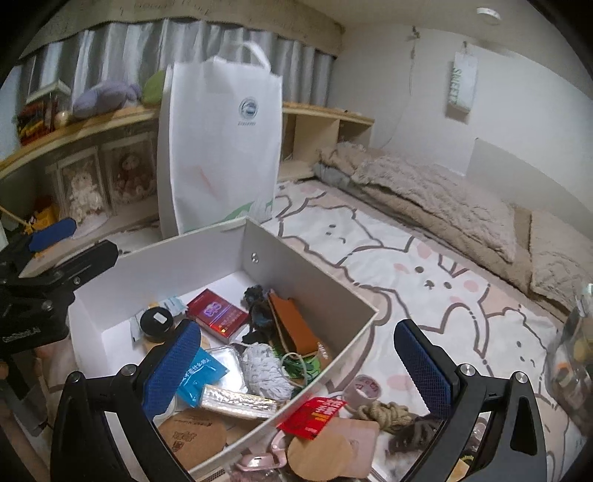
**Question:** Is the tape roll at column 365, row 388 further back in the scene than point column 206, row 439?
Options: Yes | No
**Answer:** Yes

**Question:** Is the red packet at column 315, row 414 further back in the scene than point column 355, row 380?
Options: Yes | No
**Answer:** No

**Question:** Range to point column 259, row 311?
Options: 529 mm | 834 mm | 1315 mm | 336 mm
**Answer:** 336 mm

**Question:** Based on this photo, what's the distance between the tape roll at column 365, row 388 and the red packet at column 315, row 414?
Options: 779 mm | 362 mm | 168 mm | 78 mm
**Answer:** 78 mm

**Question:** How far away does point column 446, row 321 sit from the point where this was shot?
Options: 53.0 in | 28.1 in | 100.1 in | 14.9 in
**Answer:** 14.9 in

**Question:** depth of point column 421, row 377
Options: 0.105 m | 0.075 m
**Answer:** 0.075 m

